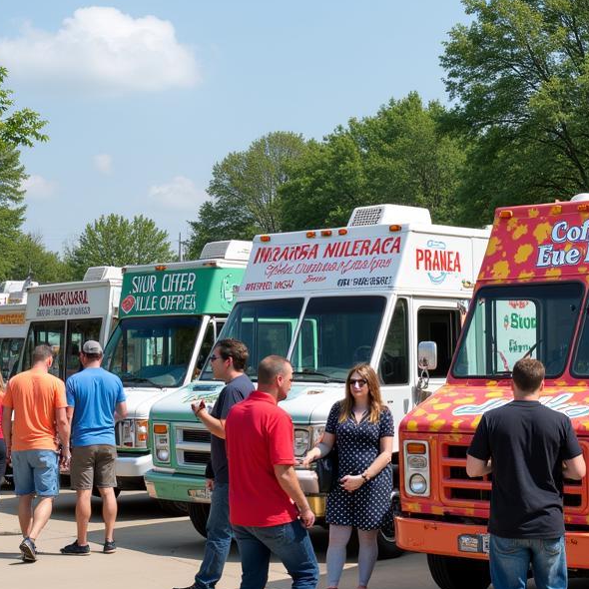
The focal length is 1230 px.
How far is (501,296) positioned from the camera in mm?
9568

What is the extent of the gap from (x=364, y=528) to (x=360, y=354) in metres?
2.75

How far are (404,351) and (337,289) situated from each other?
94 centimetres

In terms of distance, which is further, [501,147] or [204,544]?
[501,147]

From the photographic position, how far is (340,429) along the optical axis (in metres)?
9.06

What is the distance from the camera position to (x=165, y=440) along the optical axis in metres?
12.4

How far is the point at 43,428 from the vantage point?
11875 mm

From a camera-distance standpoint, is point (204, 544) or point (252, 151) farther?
point (252, 151)

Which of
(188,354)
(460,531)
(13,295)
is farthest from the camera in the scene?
(13,295)

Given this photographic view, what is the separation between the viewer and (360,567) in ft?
30.0

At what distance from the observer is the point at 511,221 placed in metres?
9.80

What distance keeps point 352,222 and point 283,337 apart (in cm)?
136

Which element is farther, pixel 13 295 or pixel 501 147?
pixel 501 147

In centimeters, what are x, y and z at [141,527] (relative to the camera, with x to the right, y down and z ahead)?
(-171, 261, 1393)

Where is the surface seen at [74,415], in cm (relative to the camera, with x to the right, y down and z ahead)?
(-208, 115, 1179)

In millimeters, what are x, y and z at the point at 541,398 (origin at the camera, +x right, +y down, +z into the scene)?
(1724, 728, 8556)

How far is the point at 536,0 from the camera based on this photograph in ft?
123

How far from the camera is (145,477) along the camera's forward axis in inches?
499

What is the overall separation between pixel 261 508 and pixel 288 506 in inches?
6.1

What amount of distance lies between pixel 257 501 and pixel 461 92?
32.3m

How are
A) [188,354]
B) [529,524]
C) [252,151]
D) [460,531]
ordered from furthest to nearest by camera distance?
[252,151]
[188,354]
[460,531]
[529,524]

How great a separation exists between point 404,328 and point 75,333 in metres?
7.20

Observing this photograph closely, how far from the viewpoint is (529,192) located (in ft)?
119
